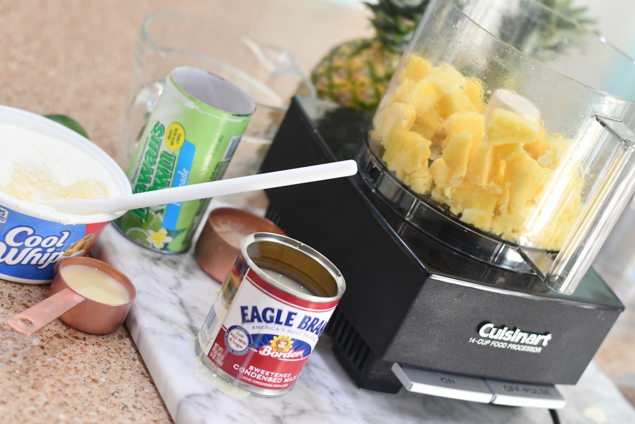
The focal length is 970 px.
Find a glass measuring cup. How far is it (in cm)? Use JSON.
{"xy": [221, 61], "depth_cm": 98.6}
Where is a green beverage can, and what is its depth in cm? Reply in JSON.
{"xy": [183, 153], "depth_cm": 67.3}
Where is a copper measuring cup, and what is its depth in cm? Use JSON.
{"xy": [76, 305], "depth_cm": 60.4}
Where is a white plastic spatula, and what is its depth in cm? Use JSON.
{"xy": [205, 188], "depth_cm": 63.5}
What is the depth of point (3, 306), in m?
0.602
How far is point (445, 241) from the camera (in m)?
0.659
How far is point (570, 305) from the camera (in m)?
0.667
